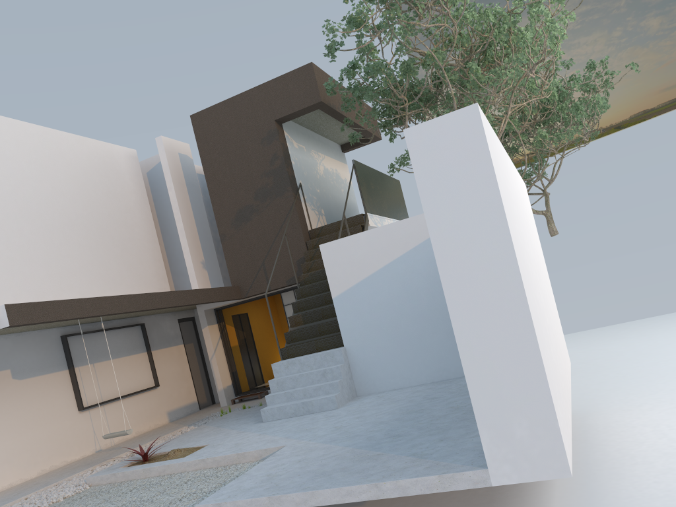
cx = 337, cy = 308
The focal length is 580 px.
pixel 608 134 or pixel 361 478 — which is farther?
pixel 608 134

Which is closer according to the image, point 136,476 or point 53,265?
point 136,476

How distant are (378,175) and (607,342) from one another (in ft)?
19.9

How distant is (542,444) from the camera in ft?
11.8

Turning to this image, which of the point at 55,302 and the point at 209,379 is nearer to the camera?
the point at 55,302

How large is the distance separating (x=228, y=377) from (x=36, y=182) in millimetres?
5165

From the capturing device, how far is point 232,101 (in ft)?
36.6

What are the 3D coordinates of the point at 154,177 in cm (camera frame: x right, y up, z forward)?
(-420, 300, 1330)

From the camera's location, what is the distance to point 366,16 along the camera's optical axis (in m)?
6.93

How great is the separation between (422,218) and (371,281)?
3.66ft

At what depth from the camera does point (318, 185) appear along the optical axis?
1213 cm

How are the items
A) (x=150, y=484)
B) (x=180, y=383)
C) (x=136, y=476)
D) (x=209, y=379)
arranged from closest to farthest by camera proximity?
(x=150, y=484) < (x=136, y=476) < (x=180, y=383) < (x=209, y=379)

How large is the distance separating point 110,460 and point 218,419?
1.77m

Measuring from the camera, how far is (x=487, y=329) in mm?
3658

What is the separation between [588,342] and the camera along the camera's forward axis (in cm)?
1312

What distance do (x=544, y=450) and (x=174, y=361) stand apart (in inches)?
385

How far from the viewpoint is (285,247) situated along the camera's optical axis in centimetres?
1097

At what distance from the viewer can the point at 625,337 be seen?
41.2 ft

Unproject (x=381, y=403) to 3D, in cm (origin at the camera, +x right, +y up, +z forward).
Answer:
(54, -118, 722)

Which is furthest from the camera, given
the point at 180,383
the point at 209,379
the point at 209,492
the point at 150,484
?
the point at 209,379

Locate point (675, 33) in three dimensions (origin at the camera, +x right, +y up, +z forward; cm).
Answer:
(983, 801, 1700)

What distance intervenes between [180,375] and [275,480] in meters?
7.99

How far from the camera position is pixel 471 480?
3.77 meters
